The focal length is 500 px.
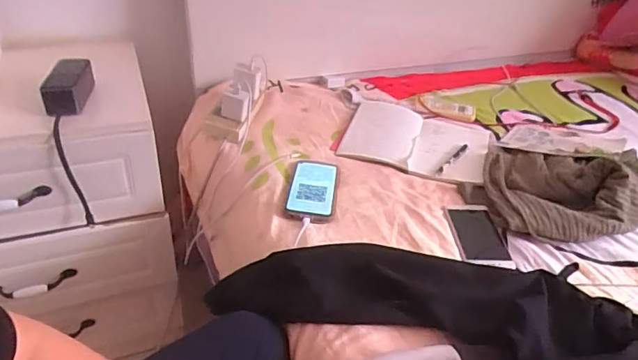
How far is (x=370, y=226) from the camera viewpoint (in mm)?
763

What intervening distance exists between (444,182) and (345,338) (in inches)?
15.42

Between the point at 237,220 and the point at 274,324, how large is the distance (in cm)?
22.4

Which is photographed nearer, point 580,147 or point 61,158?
point 61,158

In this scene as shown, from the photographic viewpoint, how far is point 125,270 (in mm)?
911

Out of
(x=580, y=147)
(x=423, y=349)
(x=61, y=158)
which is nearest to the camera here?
(x=423, y=349)

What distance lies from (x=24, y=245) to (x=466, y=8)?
1.145m

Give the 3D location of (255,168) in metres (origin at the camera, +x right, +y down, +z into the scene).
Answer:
(-0.109, -0.020, 0.866)

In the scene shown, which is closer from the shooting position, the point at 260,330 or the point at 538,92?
the point at 260,330

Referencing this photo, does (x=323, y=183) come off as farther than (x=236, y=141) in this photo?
No

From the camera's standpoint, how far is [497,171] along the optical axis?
881 mm

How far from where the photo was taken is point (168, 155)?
134.2cm

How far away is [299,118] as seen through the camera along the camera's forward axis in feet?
3.279

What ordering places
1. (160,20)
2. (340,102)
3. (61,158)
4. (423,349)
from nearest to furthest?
(423,349)
(61,158)
(340,102)
(160,20)

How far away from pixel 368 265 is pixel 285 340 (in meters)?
0.140

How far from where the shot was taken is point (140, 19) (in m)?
1.258

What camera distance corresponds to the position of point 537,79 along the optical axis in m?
1.232

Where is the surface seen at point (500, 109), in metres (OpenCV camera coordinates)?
(0.400, -0.154, 1.109)

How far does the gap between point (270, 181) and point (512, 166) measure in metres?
0.428

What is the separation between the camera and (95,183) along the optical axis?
0.818 metres

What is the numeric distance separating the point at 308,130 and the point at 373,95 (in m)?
0.211

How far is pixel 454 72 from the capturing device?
123.0 cm

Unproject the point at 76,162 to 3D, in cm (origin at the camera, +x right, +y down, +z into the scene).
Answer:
(-38.1, -2.7, 78.9)
